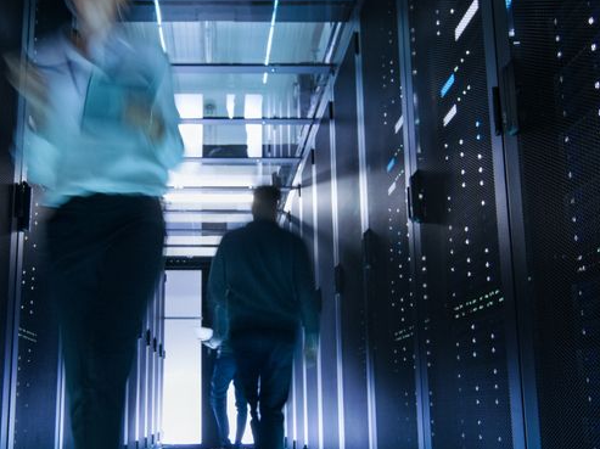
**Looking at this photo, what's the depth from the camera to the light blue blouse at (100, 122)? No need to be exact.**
Around 7 feet.

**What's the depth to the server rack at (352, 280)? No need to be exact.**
Around 13 feet.

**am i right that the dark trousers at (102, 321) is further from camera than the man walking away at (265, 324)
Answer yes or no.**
No.

